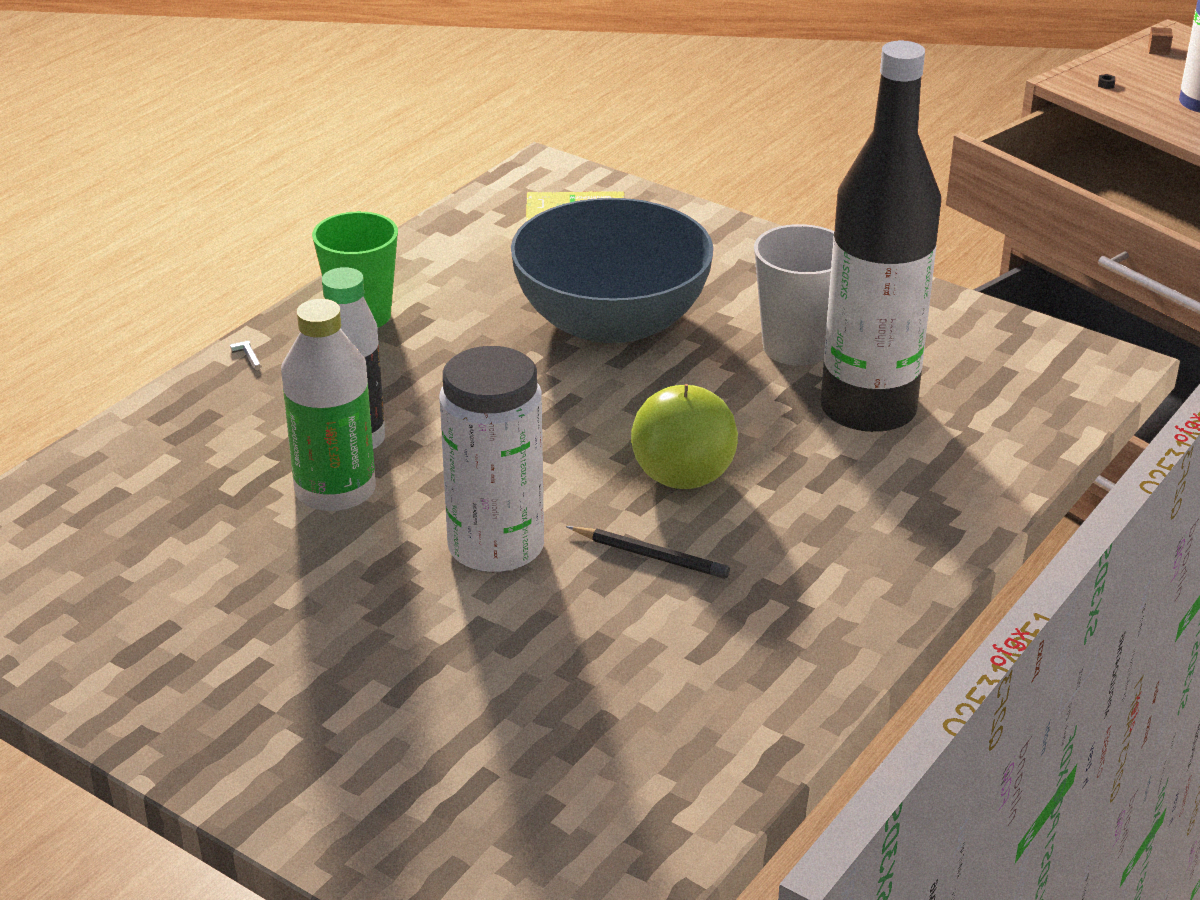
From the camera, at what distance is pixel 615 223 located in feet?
5.63

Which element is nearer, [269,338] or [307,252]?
[269,338]

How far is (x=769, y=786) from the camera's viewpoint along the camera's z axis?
4.083 ft

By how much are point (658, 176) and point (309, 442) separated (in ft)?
6.70

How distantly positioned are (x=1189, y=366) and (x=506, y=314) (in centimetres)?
113.3

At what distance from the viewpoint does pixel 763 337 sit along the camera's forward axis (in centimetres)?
163.3

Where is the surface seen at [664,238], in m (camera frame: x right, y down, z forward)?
(0.055, -0.180, 1.705)

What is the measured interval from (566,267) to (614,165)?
1758 mm

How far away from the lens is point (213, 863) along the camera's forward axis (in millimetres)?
1224

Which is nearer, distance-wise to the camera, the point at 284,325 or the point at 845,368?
the point at 845,368

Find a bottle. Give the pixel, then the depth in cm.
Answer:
[883,261], 146.2 cm

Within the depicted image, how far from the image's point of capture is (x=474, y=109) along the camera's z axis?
3605 mm

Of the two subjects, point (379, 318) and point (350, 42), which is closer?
point (379, 318)

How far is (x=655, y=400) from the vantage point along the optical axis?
146.7cm

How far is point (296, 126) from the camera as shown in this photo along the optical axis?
3550 millimetres

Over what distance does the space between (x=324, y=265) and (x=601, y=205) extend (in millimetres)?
245

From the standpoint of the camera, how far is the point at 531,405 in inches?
52.88

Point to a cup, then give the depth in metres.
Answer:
[793, 292], 1.576 metres

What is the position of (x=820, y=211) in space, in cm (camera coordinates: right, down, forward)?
(36.3, -39.2, 330.6)
